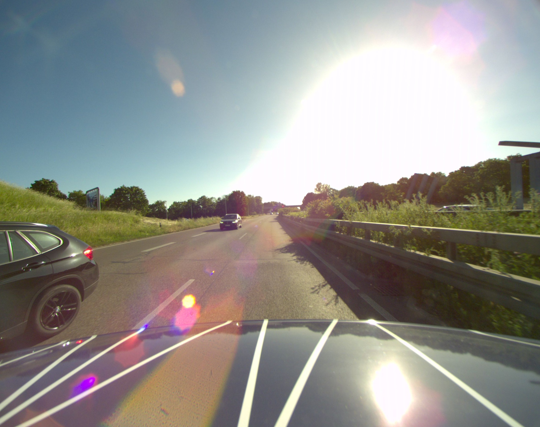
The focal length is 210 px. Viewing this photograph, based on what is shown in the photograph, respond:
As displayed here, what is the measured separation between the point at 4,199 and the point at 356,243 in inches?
1059

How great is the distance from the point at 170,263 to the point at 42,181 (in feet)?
275

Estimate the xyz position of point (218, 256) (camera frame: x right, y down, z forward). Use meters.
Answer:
(-2.06, 1.73, 8.18)

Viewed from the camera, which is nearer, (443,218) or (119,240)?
(443,218)

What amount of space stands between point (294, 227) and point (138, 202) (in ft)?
231

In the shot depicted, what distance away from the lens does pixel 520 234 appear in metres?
3.49

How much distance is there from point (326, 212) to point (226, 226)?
12.3 meters

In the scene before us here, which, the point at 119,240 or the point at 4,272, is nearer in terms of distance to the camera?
the point at 4,272

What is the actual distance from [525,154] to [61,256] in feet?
207

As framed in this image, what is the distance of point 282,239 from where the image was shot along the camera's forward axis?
42.6 ft

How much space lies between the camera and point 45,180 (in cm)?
6140

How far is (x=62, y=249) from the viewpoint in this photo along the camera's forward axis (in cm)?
299

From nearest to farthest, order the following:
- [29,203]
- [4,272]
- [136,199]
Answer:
[4,272], [29,203], [136,199]

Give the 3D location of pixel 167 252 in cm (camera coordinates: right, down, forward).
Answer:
(-469, 179, 924)

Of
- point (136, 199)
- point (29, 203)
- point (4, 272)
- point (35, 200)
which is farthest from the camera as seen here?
point (136, 199)

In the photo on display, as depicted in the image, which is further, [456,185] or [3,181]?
[456,185]

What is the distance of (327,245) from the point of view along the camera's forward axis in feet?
27.9

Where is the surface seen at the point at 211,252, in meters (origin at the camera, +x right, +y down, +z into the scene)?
(-2.59, 1.73, 8.91)

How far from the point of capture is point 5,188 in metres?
19.3

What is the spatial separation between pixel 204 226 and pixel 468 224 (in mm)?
27042

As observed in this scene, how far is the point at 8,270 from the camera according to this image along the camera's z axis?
260 centimetres

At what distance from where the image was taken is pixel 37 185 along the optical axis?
60.0m

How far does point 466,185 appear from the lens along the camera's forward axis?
7958 centimetres
